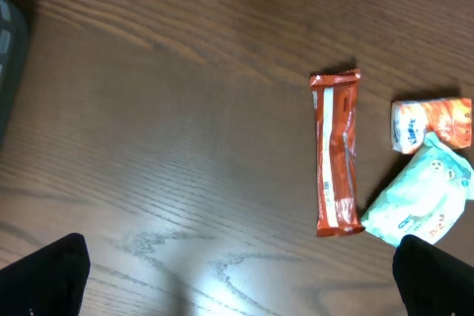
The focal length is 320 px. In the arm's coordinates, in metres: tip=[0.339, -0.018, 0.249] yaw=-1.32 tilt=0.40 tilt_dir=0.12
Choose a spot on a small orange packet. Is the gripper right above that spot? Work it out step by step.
Small orange packet: pixel (440, 117)
Going straight down, the gripper lands at: (226, 154)
Gap right in the picture ≈ 0.219 m
Gap up in the picture ≈ 0.043 m
Picture right, in the arm's axes = (cos(yaw), sin(yaw)) = (cos(-1.32), sin(-1.32)) = (0.248, -0.969)
Picture up, in the arm's axes = (-sin(yaw), cos(yaw)) = (0.969, 0.248)
Move = gap right · picture right + gap up · picture up = 0.219 · (0.248, -0.969) + 0.043 · (0.969, 0.248) = (0.096, -0.202) m
Goal = tip + move = (0.339, -0.018) + (0.096, -0.202) = (0.435, -0.220) m
Length of the move = √(0.096² + (-0.202)²) = 0.224 m
Lined up (within 0.02 m)? 0.224 ≥ 0.02, so no
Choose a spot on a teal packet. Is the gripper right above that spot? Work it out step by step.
Teal packet: pixel (417, 208)
Going straight down, the gripper lands at: (226, 154)
Gap right in the picture ≈ 0.194 m
Gap up in the picture ≈ -0.051 m
Picture right, in the arm's axes = (cos(yaw), sin(yaw)) = (cos(-1.32), sin(-1.32)) = (0.248, -0.969)
Picture up, in the arm's axes = (-sin(yaw), cos(yaw)) = (0.969, 0.248)
Move = gap right · picture right + gap up · picture up = 0.194 · (0.248, -0.969) + (-0.051) · (0.969, 0.248) = (-0.001, -0.201) m
Goal = tip + move = (0.339, -0.018) + (-0.001, -0.201) = (0.338, -0.219) m
Length of the move = √((-0.001)² + (-0.201)²) = 0.201 m
Lined up (within 0.02 m)? 0.201 ≥ 0.02, so no
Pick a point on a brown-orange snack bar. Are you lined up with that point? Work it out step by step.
Brown-orange snack bar: pixel (335, 88)
Going straight down, the gripper lands at: (226, 154)
Gap right in the picture ≈ 0.112 m
Gap up in the picture ≈ 0.072 m
Picture right, in the arm's axes = (cos(yaw), sin(yaw)) = (cos(-1.32), sin(-1.32)) = (0.248, -0.969)
Picture up, in the arm's axes = (-sin(yaw), cos(yaw)) = (0.969, 0.248)
Move = gap right · picture right + gap up · picture up = 0.112 · (0.248, -0.969) + 0.072 · (0.969, 0.248) = (0.098, -0.091) m
Goal = tip + move = (0.339, -0.018) + (0.098, -0.091) = (0.437, -0.109) m
Length of the move = √(0.098² + (-0.091)²) = 0.134 m
Lined up (within 0.02 m)? 0.134 ≥ 0.02, so no
